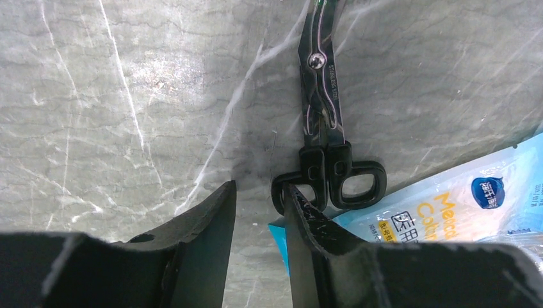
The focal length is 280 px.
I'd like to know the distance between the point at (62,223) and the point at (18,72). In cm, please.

9.7 centimeters or so.

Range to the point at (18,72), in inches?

The point at (18,72) sits about 4.5 inches away.

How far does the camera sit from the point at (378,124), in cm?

It's about 13.4 centimeters away.

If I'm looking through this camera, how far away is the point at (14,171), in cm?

About 14.5 centimeters from the camera.

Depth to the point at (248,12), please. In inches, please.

The point at (248,12) sits about 4.1 inches away.

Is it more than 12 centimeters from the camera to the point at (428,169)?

Yes

